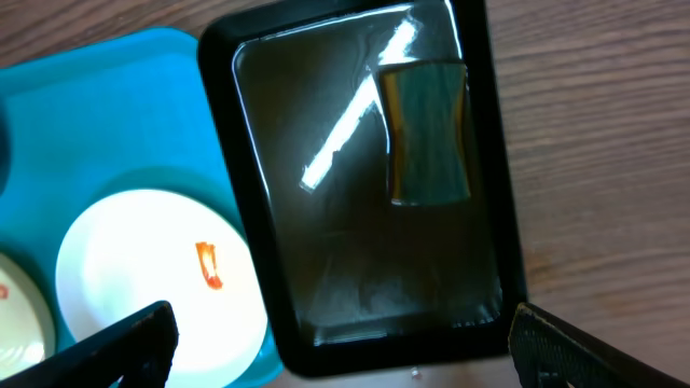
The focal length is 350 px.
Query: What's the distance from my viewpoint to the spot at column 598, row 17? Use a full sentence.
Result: The distance between the lens and the spot at column 598, row 17 is 24.2 centimetres.
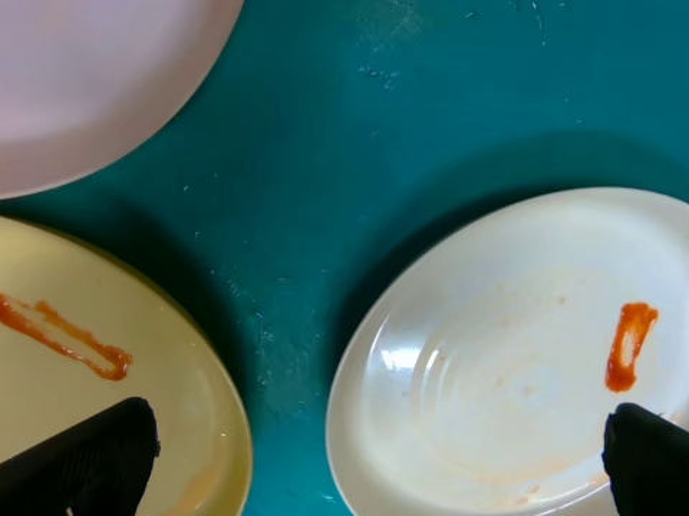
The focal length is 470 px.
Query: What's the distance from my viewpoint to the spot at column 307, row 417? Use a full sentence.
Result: The distance between the lens and the spot at column 307, row 417 is 19.9 centimetres.
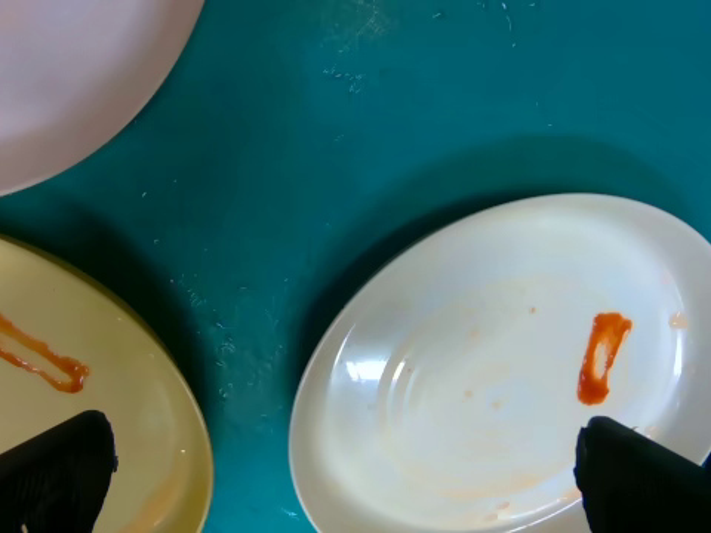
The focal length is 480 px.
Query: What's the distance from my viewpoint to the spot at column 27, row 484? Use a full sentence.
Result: The distance between the lens and the spot at column 27, row 484 is 7.0 centimetres.
